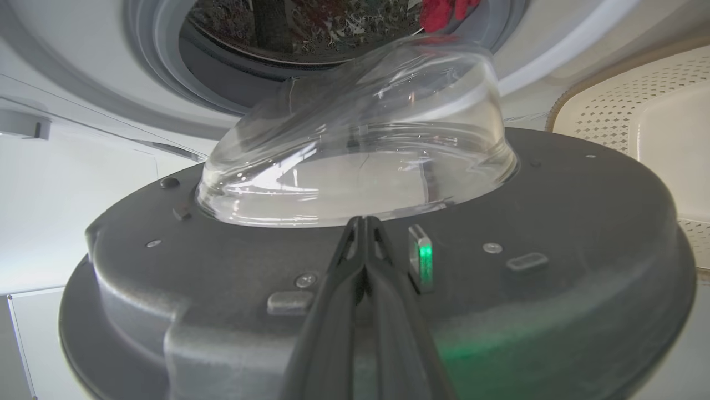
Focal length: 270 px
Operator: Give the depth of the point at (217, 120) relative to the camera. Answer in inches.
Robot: 12.8 inches
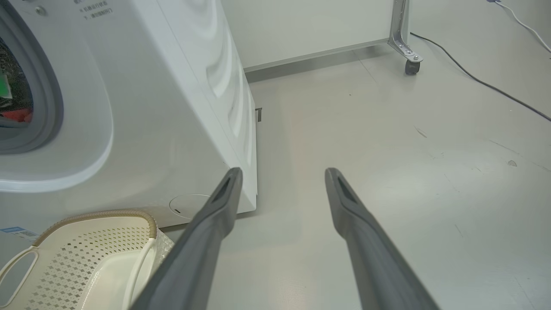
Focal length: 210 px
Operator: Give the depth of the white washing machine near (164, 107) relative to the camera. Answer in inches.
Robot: 9.9 inches
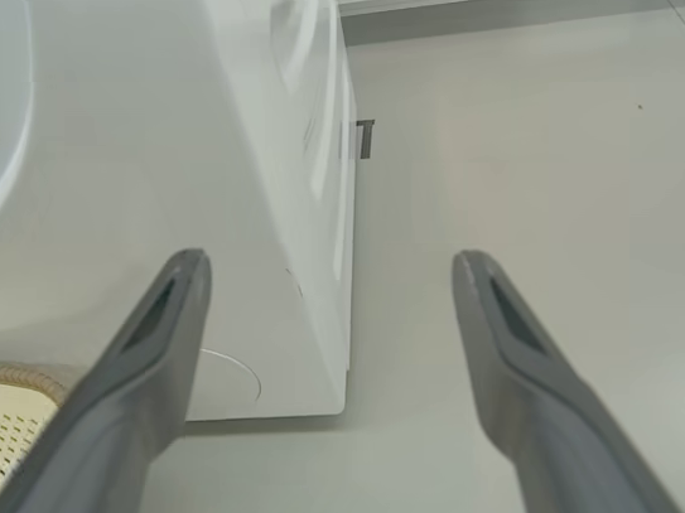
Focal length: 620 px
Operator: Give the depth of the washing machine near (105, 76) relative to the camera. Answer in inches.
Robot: 10.1 inches
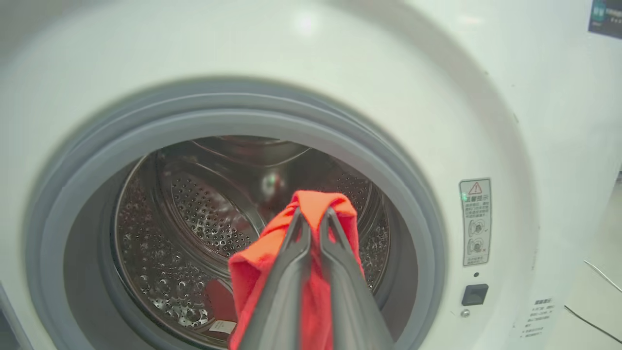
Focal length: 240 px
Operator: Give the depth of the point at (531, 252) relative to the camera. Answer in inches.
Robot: 6.2 inches
